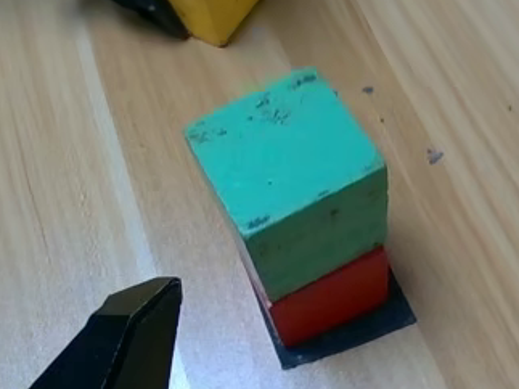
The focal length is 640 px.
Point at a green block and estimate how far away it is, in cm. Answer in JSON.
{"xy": [296, 174], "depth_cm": 16.4}
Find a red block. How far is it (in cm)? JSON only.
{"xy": [354, 288], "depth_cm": 20.5}
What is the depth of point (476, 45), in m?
0.271
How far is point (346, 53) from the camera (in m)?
0.279
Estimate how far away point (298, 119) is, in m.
0.173
